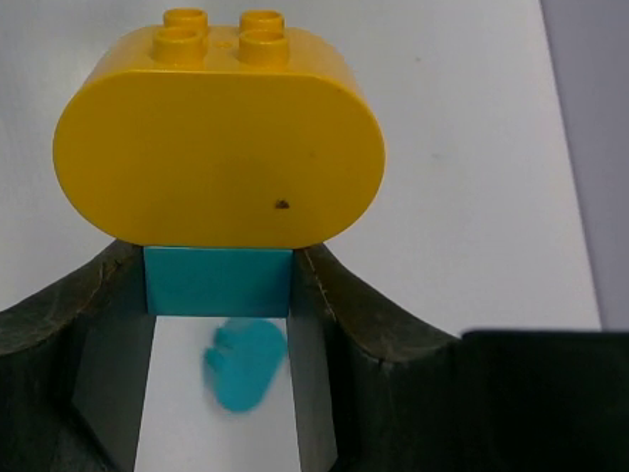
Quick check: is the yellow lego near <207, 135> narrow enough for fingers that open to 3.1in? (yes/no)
Yes

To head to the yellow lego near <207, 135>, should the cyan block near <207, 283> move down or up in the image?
Up

